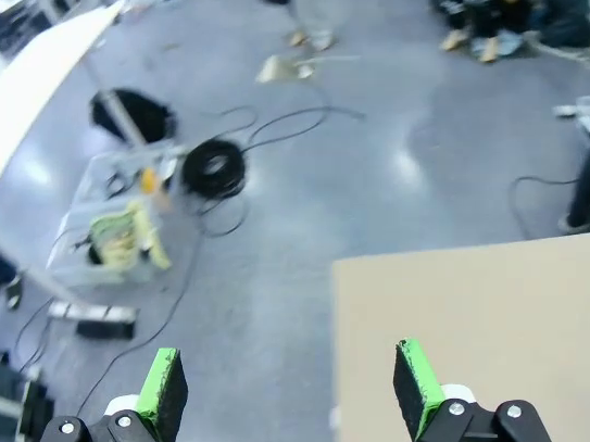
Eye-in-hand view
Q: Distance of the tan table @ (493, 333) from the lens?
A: about 16.2 in
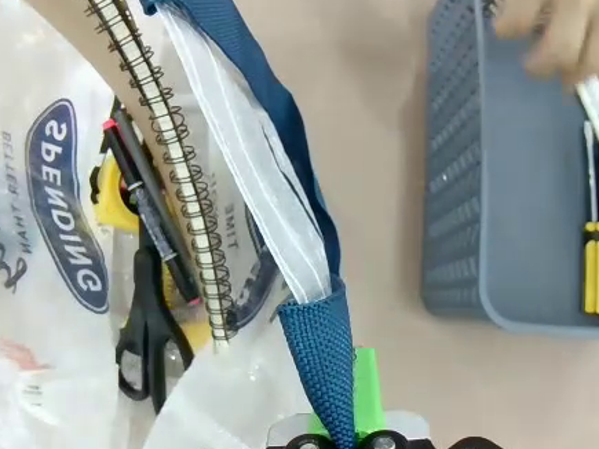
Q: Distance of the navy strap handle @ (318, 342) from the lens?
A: about 4.4 in
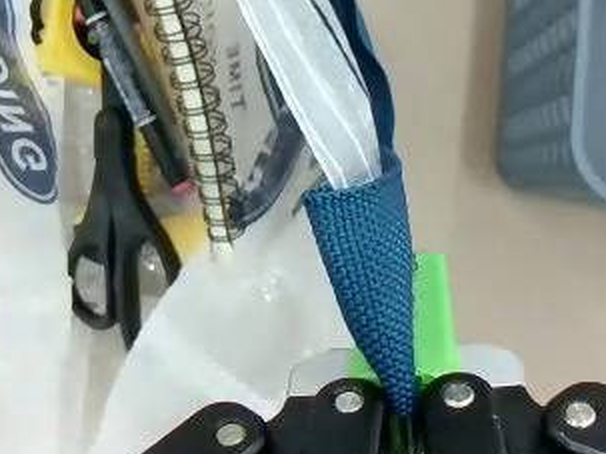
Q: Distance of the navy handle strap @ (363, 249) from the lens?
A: about 4.5 in
